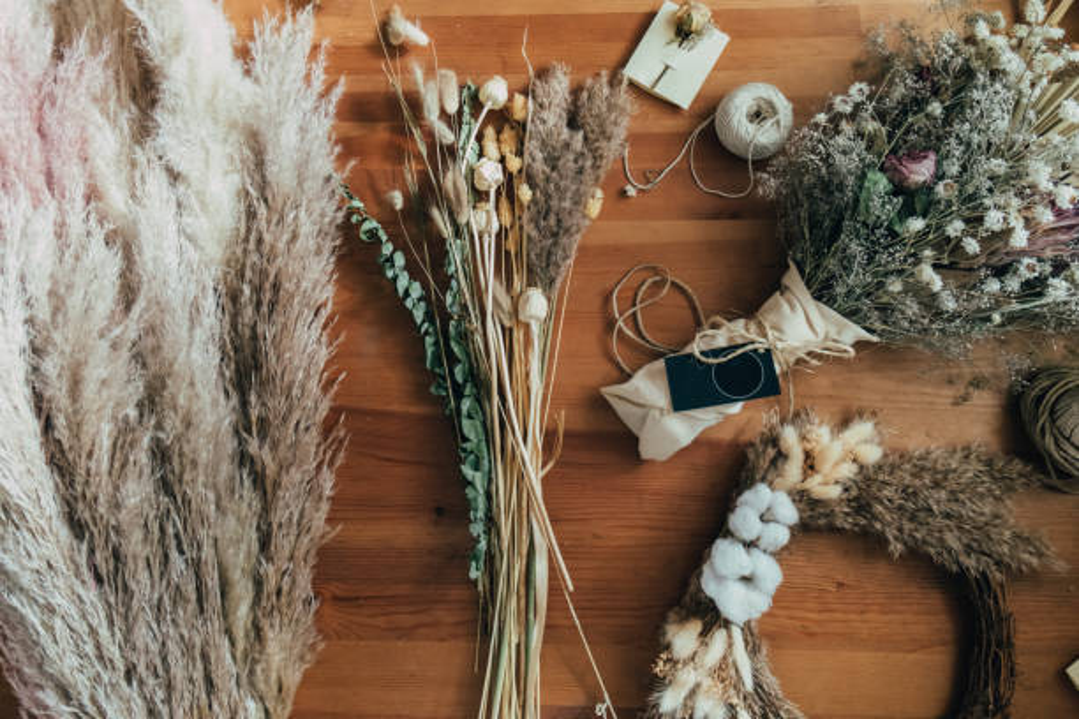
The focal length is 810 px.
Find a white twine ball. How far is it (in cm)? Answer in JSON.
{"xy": [753, 120], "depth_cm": 65.4}
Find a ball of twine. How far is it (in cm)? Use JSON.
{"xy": [1055, 422], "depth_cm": 62.7}
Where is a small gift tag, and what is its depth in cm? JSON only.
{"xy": [720, 378], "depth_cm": 62.7}
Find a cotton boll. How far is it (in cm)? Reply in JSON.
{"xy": [737, 600], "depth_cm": 59.1}
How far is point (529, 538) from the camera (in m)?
0.63
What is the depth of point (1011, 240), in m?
0.57
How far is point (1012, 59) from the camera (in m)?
0.57
